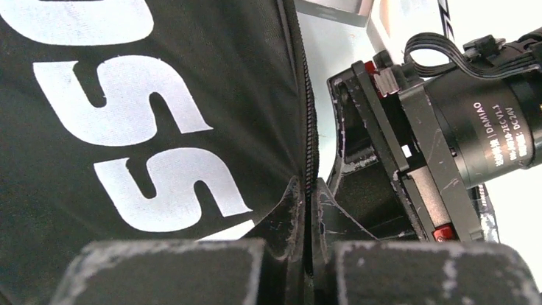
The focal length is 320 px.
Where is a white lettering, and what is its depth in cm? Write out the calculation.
Pixel: (118, 124)
Edge pixels: (119, 57), (126, 145)
Size in the image = √((126 − 119)² + (145 − 57)²) = 88 px
Actual size ≈ 5.6 cm
Distance from the camera = focal length × actual size ÷ size in the image = 320 × 5.6 ÷ 88 = 20.4 cm
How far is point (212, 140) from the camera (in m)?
0.22
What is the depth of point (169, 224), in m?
0.22
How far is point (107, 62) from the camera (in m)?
0.19
